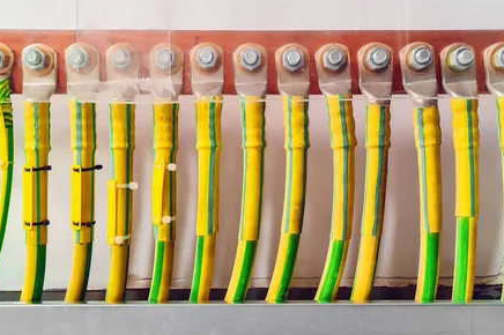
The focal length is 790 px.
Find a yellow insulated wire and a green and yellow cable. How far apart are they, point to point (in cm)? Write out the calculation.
Yellow insulated wire: pixel (5, 185), depth ≈ 109.9 cm
Green and yellow cable: pixel (464, 161), depth ≈ 109.6 cm
Offset across the image ≈ 63.6 cm
Depth offset = 109.9 - 109.6 = 0.3 cm
Straight-line distance = √(offset across the image² + depth offset²) = √(63.6² + 0.3²) = 63.6 cm
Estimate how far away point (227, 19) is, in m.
1.24
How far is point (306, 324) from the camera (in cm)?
102.2
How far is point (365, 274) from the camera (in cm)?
110.6
